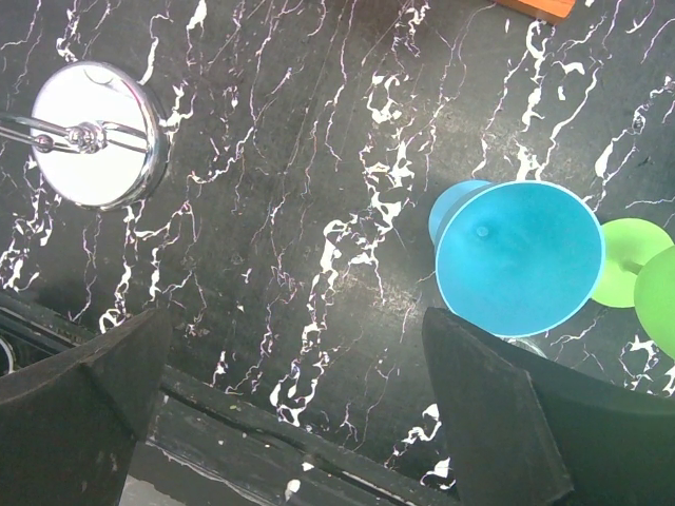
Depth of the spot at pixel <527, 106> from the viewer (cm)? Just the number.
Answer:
38.5
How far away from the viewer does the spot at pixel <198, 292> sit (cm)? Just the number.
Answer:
45.9
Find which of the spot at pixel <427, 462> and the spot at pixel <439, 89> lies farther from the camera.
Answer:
spot at pixel <427, 462>
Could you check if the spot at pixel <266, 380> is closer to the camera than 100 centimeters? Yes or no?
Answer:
yes
